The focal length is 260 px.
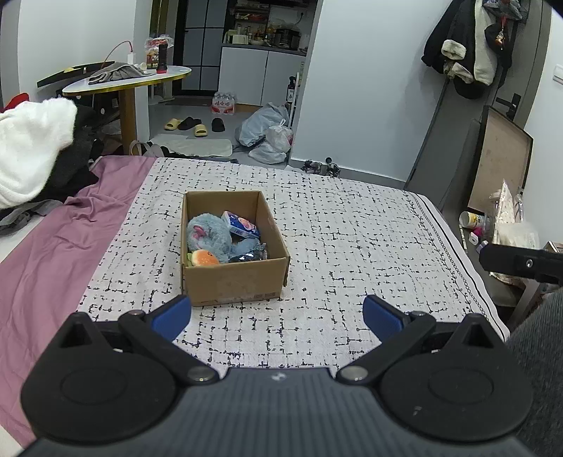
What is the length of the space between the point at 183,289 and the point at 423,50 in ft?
5.874

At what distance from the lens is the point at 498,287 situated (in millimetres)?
563

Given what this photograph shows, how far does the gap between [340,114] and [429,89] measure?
2.156 feet

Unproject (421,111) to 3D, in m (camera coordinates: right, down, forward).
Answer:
(0.970, -0.836, 1.429)

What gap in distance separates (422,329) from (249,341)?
338 millimetres

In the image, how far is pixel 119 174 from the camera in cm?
66.3

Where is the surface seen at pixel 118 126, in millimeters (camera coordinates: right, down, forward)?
(-1080, -744, 1434)

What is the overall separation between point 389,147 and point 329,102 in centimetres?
53.0

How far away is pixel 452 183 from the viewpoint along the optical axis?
0.807 meters

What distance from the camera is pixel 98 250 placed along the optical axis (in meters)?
0.464

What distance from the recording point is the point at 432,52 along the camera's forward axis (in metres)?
1.025

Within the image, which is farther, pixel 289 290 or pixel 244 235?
pixel 244 235

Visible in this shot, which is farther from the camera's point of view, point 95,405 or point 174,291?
point 174,291

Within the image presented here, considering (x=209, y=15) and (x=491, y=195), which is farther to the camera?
(x=209, y=15)

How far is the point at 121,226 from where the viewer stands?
21.03 inches

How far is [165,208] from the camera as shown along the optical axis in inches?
22.69

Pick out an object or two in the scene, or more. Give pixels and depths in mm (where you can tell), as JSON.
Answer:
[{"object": "tissue packet", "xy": [241, 224], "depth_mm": 504}, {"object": "blue-grey plush toy", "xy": [208, 235], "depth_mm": 442}, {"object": "small orange round plush", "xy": [204, 259]}, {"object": "dark crinkly wrapper", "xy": [250, 255]}]

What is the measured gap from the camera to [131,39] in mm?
1100
